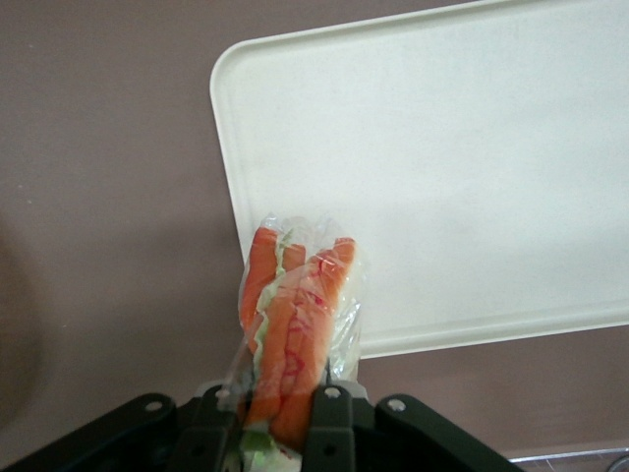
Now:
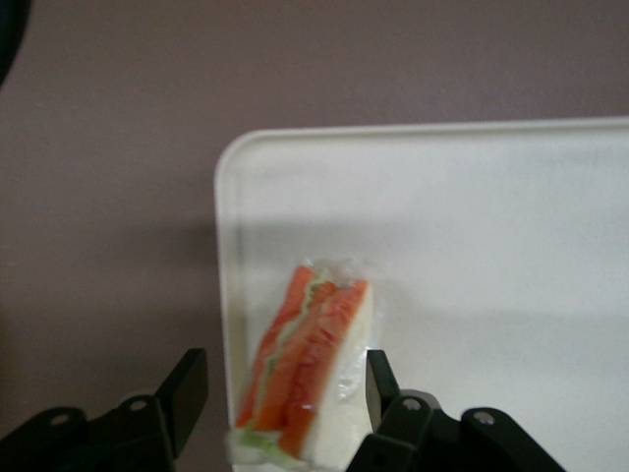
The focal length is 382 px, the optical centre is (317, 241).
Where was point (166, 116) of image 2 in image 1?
[154, 41]
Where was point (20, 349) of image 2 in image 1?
[53, 279]
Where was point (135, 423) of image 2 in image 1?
on the gripper
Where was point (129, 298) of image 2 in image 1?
[147, 213]
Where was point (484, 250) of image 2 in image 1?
[441, 119]
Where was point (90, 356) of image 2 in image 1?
[120, 273]
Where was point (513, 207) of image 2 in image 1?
[459, 79]
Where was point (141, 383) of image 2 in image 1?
[169, 288]
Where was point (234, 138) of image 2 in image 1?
[219, 52]
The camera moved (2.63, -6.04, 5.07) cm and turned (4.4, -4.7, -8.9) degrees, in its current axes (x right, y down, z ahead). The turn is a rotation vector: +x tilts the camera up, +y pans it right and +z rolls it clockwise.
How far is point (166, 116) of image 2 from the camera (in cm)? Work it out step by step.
In image 1: (154, 41)
Lens distortion: small
With the camera's turn undone = (154, 41) rotated by (-4.4, 4.7, 8.9) degrees = (223, 63)
Parallax in x = 223 - 166 = 57 px
Pixels from centre = 223 - 317 = -94 px
Depth = (focal length × move right - pixels from centre × move ahead) / parallax = (382 × 2.63 - (-94) × 5.07) / 57 = (1004.66 - (-476.58)) / 57 = 1481.24 / 57 = 26.0 cm
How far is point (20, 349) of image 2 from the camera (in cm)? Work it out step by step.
In image 1: (53, 279)
Lens distortion: small
With the camera's turn undone = (53, 279) rotated by (-4.4, 4.7, 8.9) degrees = (91, 269)
Parallax in y = 269 - 349 = -80 px
Pixels from centre = 269 - 241 = 28 px
Depth = (focal length × move down - pixels from centre × move ahead) / parallax = (382 × (-6.04) - 28 × 5.07) / (-80) = (-2307.28 - 141.96) / (-80) = -2449.24 / (-80) = 30.6 cm
